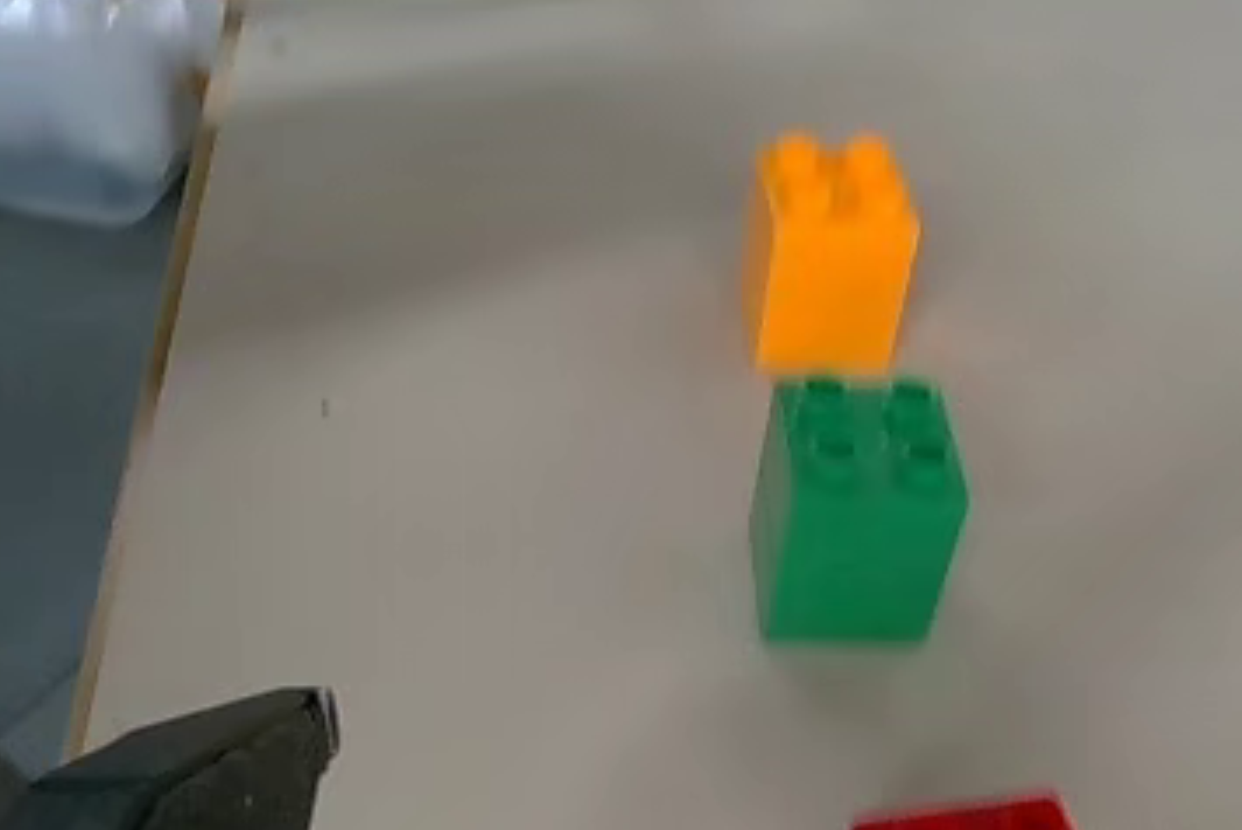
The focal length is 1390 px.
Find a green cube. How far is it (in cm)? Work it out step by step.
Position in the image: (858, 488)
Opposite edges: (858, 383), (858, 639)
Span in the image = 639 − 383 = 256 px
Actual span ≈ 4.6 cm
Distance = focal length × actual span ÷ span in the image = 1390 × 4.6 ÷ 256 = 25.0 cm
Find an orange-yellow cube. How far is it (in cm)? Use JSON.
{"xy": [834, 222], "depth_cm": 28.1}
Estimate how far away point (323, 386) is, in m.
0.289
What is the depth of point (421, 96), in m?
0.369
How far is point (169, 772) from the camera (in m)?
0.077
